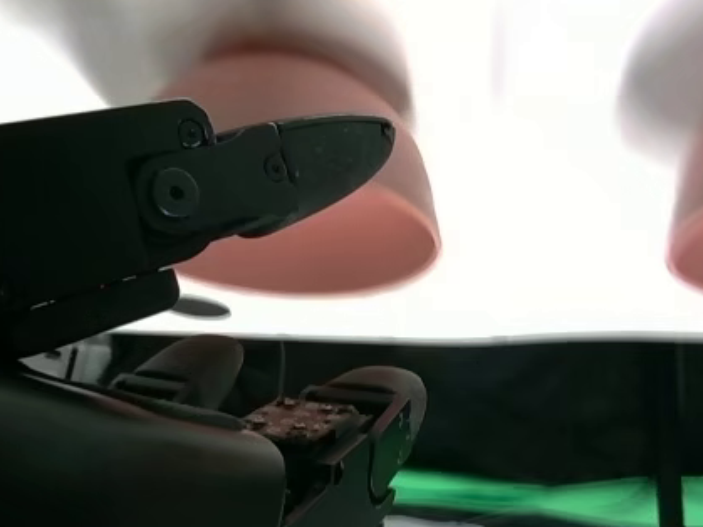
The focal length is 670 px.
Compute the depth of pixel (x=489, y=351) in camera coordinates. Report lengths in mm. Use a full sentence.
In camera coordinates, pixel (x=489, y=351) has a depth of 874 millimetres.
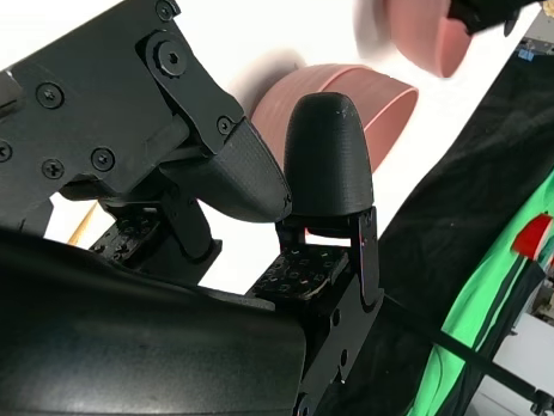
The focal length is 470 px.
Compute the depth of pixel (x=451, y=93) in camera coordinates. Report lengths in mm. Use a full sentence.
In camera coordinates, pixel (x=451, y=93) has a depth of 599 millimetres.
